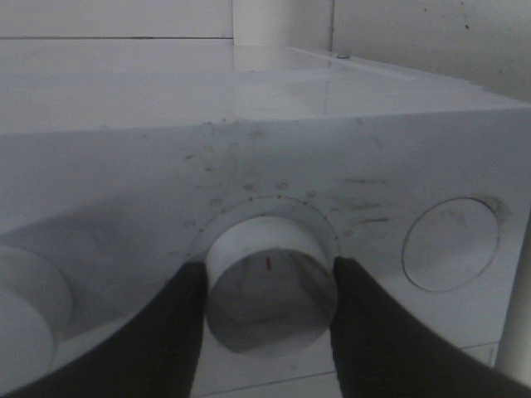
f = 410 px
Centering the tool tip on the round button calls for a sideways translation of 0.062m right.
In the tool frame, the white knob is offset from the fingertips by 0.001m right, 0.010m up and 0.010m back.
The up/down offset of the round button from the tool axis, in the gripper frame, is 0.004m up.
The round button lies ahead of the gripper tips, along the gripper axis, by 0.019m.
